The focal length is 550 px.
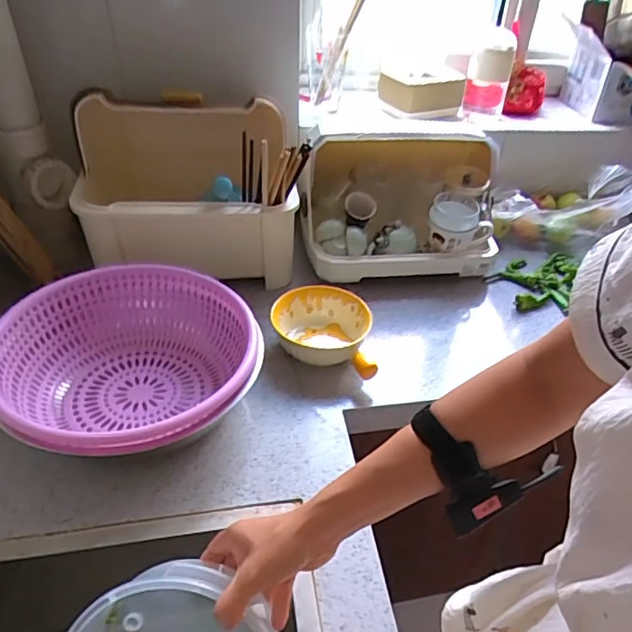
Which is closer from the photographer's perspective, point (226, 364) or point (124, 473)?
point (124, 473)

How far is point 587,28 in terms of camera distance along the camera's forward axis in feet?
4.049

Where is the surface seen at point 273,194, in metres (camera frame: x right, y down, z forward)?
(-0.062, -0.183, 0.870)

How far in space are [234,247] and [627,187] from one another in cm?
80.7

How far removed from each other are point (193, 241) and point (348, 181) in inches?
11.26

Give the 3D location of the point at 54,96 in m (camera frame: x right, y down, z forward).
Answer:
(-0.566, -0.475, 1.314)

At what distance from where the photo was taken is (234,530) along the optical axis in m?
0.484

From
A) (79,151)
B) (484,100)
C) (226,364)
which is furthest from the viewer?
(484,100)

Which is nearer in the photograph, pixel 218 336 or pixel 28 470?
pixel 28 470

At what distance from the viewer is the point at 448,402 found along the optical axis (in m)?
0.460

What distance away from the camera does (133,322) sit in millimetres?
832

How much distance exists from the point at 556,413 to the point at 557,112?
3.540 ft

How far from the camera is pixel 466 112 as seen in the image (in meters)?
1.210

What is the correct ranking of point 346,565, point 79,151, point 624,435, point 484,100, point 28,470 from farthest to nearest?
point 484,100 → point 79,151 → point 28,470 → point 346,565 → point 624,435

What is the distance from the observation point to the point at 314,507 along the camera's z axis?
0.450 metres

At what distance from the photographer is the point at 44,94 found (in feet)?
4.229

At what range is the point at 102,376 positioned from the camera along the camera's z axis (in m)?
0.780

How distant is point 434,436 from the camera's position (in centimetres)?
44.9

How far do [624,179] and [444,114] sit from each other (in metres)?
0.404

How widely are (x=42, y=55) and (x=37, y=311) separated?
66.9 centimetres

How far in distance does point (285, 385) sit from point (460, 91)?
779 millimetres

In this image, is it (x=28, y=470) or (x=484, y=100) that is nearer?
(x=28, y=470)

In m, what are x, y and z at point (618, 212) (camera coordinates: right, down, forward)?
(0.608, -0.208, 1.075)
